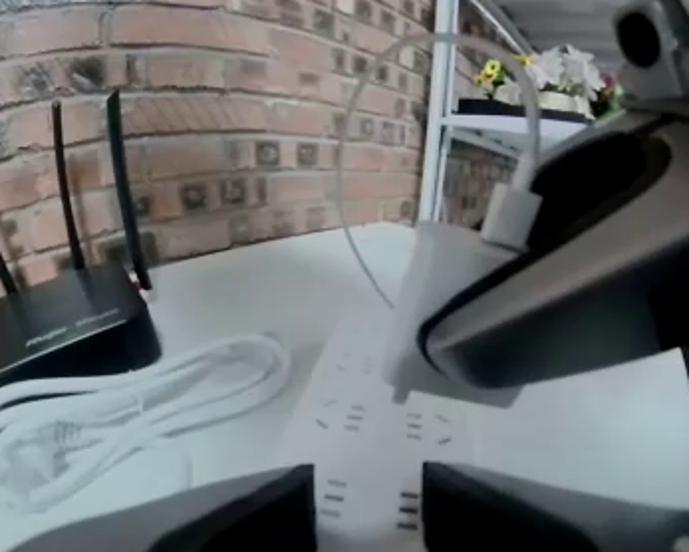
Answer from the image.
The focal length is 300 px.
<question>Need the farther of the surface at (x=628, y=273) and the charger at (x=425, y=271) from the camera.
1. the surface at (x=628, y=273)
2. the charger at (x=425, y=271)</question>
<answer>2</answer>
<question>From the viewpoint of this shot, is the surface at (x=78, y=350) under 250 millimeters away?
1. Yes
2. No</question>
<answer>1</answer>
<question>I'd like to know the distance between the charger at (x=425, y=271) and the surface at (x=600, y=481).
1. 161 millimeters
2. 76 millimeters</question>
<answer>1</answer>
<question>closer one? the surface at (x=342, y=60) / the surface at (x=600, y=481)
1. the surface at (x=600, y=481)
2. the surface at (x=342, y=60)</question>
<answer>1</answer>
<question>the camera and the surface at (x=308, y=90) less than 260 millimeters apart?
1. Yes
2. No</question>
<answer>2</answer>
